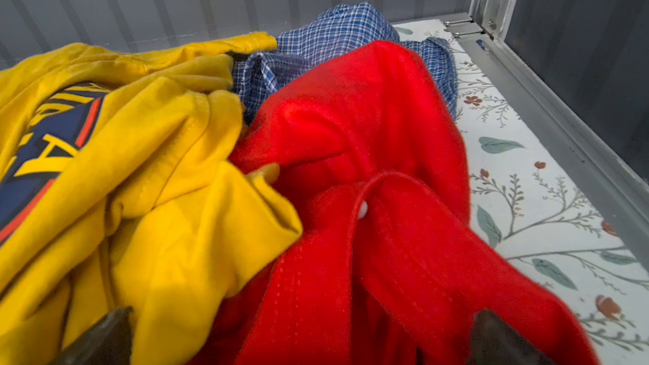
Tell me if the rail @ [622, 179] is further right than the fingers. Write 1 for yes and 0 for no. -> 1
Break down the path from the hand to the red garment @ [358, 231] into its three gripper-frame parts. (in centimeters) Number only. Positive means right and up and forward. -> 2.1, 0.4, 3.2
How far forward along the approach axis does the rail @ [622, 179] sit relative to the gripper's fingertips (centimeters)? Number only. -> 15.5
